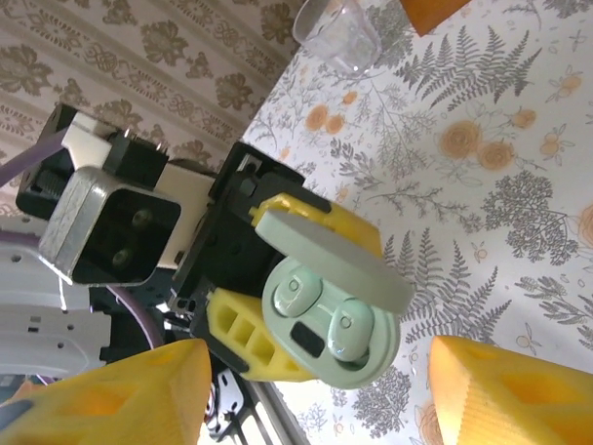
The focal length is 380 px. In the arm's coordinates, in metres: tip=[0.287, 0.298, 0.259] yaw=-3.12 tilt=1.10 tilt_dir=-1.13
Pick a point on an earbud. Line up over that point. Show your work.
Earbud: at (352, 323)
Spot straight below the gripper: (544, 394)
Offset right in the image ~ -0.014 m
Offset up in the image ~ 0.016 m
Image right, in the arm's axes = (cos(yaw), sin(yaw)) = (cos(-3.12), sin(-3.12)) = (-1.000, -0.022)
Image up, in the arm's axes = (-sin(yaw), cos(yaw)) = (0.022, -1.000)
Move = offset right * image right + offset up * image up = -0.014 * (-1.000, -0.022) + 0.016 * (0.022, -1.000) = (0.014, -0.016) m
New position = tip + move = (0.287, 0.298) + (0.014, -0.016) = (0.301, 0.282) m
Distance to move = sqrt(0.014**2 + (-0.016)**2) = 0.021 m
Lined up already (within 0.02 m)? 0.021 >= 0.02, so no
